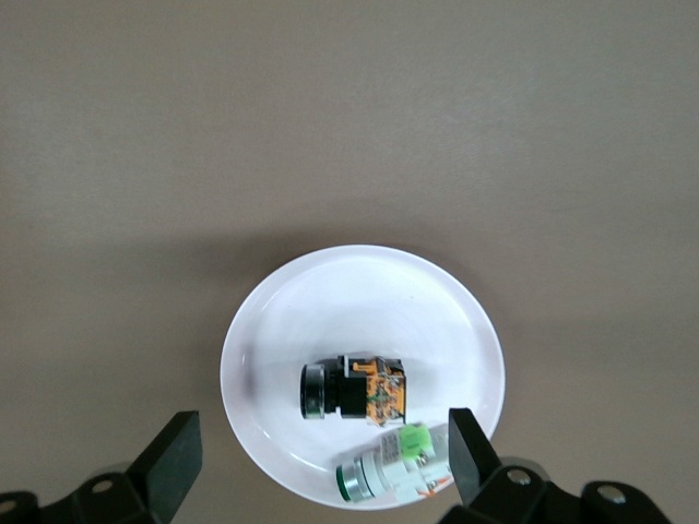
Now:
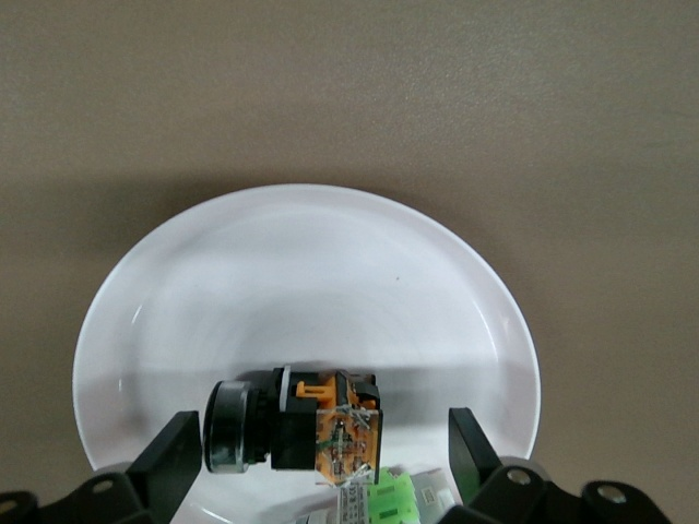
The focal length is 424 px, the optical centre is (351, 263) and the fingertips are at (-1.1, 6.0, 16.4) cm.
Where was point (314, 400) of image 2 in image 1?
[364, 372]
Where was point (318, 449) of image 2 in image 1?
[368, 401]
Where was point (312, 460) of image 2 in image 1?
[365, 408]
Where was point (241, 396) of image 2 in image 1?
[320, 373]
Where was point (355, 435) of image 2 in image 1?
[390, 391]
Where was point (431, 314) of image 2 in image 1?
[434, 318]
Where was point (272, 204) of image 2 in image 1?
[334, 256]
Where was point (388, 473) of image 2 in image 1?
[412, 426]
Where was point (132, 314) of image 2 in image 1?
[253, 325]
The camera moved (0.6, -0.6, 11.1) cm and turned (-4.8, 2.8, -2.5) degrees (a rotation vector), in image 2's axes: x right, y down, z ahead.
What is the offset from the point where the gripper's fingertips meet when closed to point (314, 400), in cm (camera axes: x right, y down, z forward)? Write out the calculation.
Same point in image 1: (364, 372)
Lens distortion: small
Corrected for the turn = (364, 372) rotated by (4.8, -2.8, 2.5) degrees = (339, 335)
Disparity in y = 335 − 400 = -65 px
Pixels from centre = 335 − 263 = 72 px
Depth = (focal length × move down − pixels from centre × move ahead) / disparity = (424 × (-0.6) − 72 × 11.1) / (-65) = (-254.4 − 799.2) / (-65) = -1053.6 / (-65) = 16.2 cm
Right of the camera = (x − centre x) × depth / focal length = (314 − 351) × 16.2 / 424 = -1.4 cm
Down from the camera = (y − centre y) × depth / focal length = (400 − 263) × 16.2 / 424 = 5.2 cm
Offset = (right, down, depth) − fingertips = (-1.4, 5.2, 16.2) − (-1.1, 6.0, 16.4) = (-0.3, -0.8, -0.2) cm
If I closed now, would that point be between the fingertips? yes
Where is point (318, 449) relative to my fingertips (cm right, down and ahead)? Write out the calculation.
Same point in image 1: (368, 401)
Lens distortion: small
Corrected for the turn = (368, 401) rotated by (4.8, -2.8, 2.5) degrees = (342, 363)
Disparity in y = 363 − 449 = -86 px
Pixels from centre = 363 − 263 = 100 px
Depth = (focal length × move down − pixels from centre × move ahead) / disparity = (424 × (-0.6) − 100 × 11.1) / (-86) = (-254.4 − 1110) / (-86) = -1364.4 / (-86) = 15.9 cm
Right of the camera = (x − centre x) × depth / focal length = (318 − 351) × 15.9 / 424 = -1.2 cm
Down from the camera = (y − centre y) × depth / focal length = (449 − 263) × 15.9 / 424 = 7.0 cm
Offset = (right, down, depth) − fingertips = (-1.2, 7.0, 15.9) − (-1.1, 6.0, 16.4) = (-0.1, 1.0, -0.5) cm
If I closed now, would that point be between the fingertips? yes
